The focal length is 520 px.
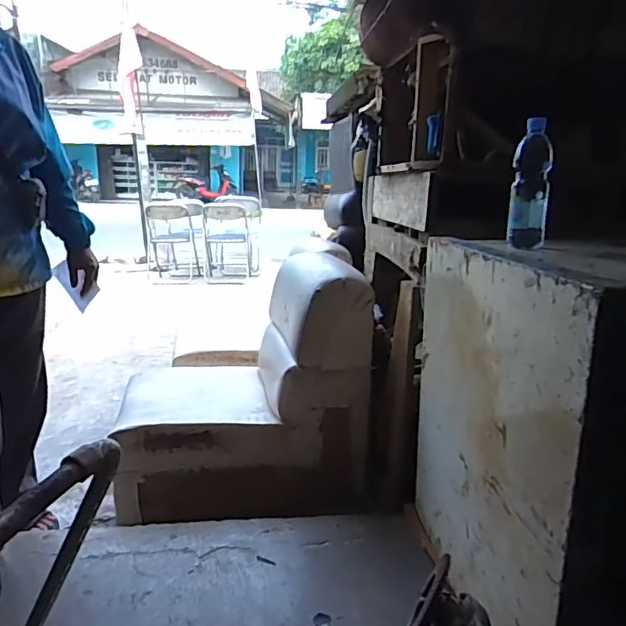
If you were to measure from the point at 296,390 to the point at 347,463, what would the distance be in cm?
28.2

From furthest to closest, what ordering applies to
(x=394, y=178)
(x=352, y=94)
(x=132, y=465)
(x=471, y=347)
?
(x=352, y=94) → (x=394, y=178) → (x=132, y=465) → (x=471, y=347)

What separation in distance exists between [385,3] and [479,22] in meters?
0.234

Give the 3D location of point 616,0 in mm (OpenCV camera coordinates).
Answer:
(687, -709, 1187)

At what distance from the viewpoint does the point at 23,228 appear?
1167 millimetres

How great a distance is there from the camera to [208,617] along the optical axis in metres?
1.008

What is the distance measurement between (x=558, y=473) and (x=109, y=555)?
3.163 feet

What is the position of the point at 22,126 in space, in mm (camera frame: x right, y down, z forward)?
(-624, -400, 1124)

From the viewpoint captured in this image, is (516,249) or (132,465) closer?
(516,249)

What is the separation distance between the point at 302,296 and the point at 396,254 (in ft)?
1.021

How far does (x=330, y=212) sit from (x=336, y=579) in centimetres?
170.2

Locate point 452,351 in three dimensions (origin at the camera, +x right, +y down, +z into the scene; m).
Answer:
(0.269, 0.075, 1.013)

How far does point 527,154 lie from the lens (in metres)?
0.988

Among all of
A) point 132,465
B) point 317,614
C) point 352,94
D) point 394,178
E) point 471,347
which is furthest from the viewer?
point 352,94

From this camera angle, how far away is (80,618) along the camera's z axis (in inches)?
39.43

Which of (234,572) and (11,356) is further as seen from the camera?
(11,356)

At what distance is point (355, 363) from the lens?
57.85 inches

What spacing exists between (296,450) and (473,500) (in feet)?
2.104

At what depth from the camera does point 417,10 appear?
1.217m

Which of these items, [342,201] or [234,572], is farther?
[342,201]

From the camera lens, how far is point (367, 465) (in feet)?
5.161

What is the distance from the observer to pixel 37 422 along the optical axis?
135.3 cm

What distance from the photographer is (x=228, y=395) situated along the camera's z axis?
1.646 metres
